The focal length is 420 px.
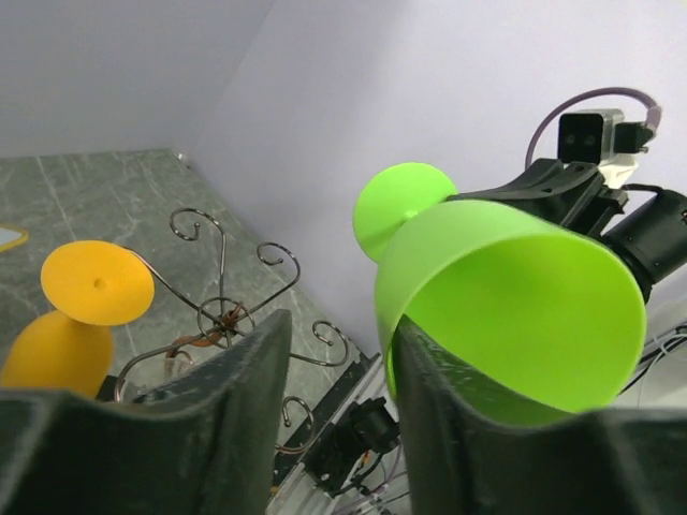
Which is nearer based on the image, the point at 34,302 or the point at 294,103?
the point at 34,302

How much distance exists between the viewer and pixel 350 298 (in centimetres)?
102.5

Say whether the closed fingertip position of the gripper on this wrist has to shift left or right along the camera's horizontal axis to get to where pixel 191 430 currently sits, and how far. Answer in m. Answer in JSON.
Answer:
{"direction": "left", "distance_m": 0.021}

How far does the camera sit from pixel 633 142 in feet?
1.001

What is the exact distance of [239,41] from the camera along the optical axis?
0.918m

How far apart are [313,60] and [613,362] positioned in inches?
35.17

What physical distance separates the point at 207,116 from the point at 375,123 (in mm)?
447

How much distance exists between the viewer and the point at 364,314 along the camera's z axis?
1022mm

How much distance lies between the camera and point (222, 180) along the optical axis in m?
1.088

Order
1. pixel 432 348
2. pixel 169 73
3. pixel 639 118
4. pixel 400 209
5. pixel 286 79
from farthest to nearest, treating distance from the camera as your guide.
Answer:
pixel 286 79
pixel 169 73
pixel 639 118
pixel 400 209
pixel 432 348

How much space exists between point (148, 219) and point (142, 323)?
0.858ft

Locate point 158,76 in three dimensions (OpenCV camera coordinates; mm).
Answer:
(-371, -370, 838)

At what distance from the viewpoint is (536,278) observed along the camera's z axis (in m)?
0.174

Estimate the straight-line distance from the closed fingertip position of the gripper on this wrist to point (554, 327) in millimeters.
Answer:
88

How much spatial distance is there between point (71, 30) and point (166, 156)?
0.408 metres

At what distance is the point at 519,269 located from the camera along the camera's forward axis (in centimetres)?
17.8

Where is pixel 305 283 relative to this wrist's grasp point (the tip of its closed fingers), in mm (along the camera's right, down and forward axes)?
(-95, 40, 917)

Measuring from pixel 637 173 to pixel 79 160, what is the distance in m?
1.063

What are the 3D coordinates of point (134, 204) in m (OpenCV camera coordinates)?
(-0.429, -0.116, 0.864)

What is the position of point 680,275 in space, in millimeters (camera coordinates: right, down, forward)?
(638, 28, 785)

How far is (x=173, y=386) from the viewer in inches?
3.14

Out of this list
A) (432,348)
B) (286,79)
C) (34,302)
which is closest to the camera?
(432,348)

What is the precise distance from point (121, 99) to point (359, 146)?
0.485 m

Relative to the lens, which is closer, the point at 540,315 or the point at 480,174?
the point at 540,315

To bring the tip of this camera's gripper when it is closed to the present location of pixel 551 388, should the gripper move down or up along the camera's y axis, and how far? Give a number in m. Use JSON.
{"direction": "down", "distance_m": 0.033}

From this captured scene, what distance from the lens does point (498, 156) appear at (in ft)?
2.650

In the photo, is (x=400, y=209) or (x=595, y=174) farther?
(x=595, y=174)
